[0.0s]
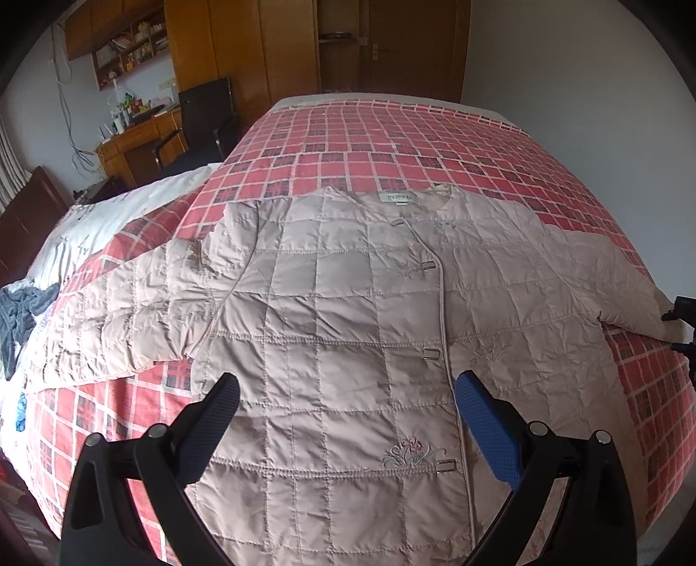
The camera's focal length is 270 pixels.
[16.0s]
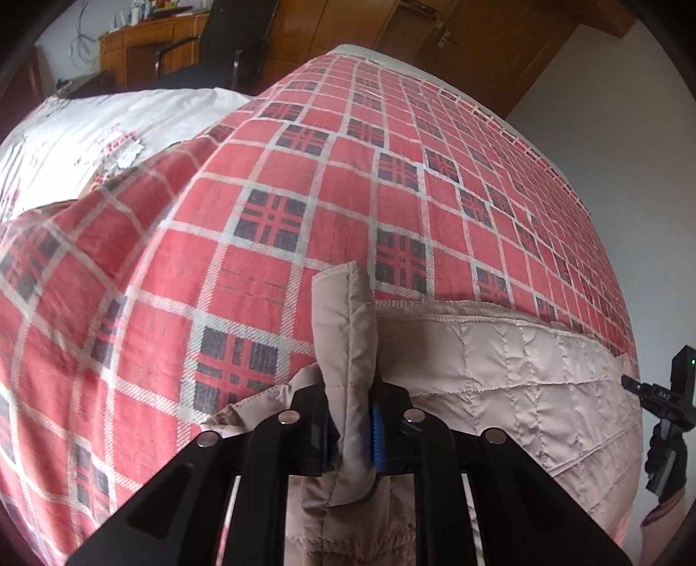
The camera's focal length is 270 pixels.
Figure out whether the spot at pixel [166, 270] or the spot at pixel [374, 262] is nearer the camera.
The spot at pixel [166, 270]

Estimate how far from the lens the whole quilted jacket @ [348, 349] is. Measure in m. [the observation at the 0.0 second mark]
0.224 m

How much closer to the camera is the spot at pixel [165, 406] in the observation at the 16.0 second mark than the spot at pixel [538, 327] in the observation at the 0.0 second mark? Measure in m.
0.134 m

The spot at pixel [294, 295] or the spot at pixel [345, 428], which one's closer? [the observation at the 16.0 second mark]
The spot at pixel [345, 428]

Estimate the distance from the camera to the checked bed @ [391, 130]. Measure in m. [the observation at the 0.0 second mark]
0.588 m

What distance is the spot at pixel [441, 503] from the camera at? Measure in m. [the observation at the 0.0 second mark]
0.139 m

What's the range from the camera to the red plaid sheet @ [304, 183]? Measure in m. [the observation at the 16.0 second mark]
0.191 m

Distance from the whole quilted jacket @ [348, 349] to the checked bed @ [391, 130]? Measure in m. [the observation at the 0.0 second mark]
0.582 m

